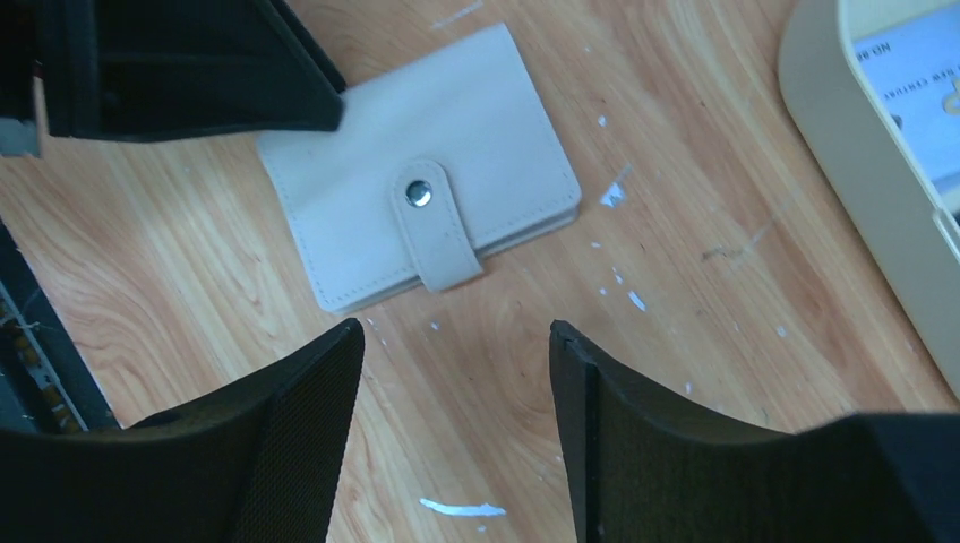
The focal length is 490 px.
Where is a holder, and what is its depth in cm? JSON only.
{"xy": [420, 221], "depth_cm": 17.3}
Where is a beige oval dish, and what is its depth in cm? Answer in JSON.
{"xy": [870, 181], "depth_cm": 15.2}
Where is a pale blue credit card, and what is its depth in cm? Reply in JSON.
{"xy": [911, 96], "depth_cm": 16.6}
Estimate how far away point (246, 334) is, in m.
0.200
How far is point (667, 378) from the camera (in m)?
0.185
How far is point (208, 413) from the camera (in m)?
0.077
